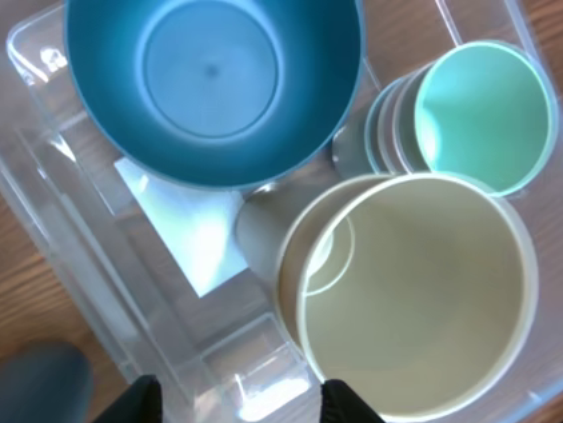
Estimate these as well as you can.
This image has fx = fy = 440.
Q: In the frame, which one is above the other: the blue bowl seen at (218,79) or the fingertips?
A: the blue bowl seen at (218,79)
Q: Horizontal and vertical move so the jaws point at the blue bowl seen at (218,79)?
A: 0.7 inches left / 1.6 inches up
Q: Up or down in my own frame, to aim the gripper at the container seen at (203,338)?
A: down
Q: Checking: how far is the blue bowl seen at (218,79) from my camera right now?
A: 12.1 inches
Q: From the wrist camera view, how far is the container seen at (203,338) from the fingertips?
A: 10.5 inches
